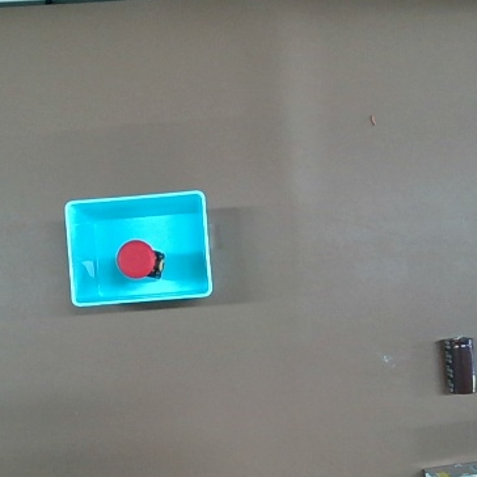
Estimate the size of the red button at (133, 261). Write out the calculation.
Real size ≈ 3.8 cm
Edges: (123, 272), (150, 246)
Size in the image = √((150 - 123)² + (272 - 246)²) = 37 px
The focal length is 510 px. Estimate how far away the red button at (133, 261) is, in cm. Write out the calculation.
Depth = focal length × real size / size in the image = 510 × 3.8 / 37 = 52.4 cm
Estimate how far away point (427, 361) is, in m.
0.58
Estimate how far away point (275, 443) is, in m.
0.58
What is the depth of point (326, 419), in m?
0.58
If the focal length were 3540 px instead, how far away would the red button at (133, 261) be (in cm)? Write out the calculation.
Depth = focal length × real size / size in the image = 3540 × 3.8 / 37 = 363.6 cm
